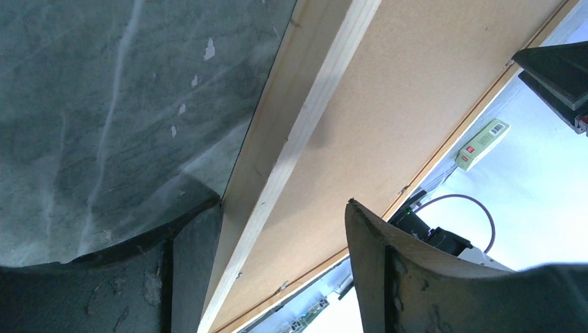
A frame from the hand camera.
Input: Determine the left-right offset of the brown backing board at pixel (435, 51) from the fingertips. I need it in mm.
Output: right by 92 mm
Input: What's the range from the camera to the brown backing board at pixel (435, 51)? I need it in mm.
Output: 181 mm
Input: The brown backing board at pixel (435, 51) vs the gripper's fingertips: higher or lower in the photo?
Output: higher
